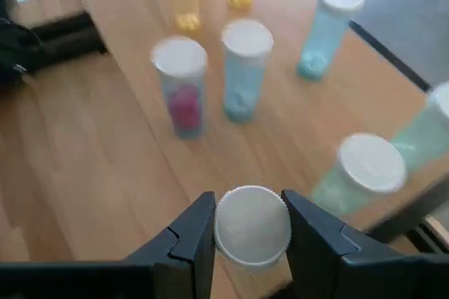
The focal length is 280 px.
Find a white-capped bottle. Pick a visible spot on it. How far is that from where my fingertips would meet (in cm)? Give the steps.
Where the fingertips would meet: at (250, 201), depth ≈ 10.9 cm
White-capped bottle: at (252, 225), depth ≈ 9.1 cm
Ahead = object depth - fingertip depth = 9.1 - 10.9 = -1.8 cm
Right of the fingertips ≈ -0.1 cm
Down from the fingertips ≈ 0.5 cm
Distance = √(ahead² + right² + down²) = √((-1.8)² + (-0.1)² + 0.5²) = 1.9 cm
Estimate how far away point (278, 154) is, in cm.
18.2
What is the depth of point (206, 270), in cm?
7.8
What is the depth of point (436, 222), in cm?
29.6
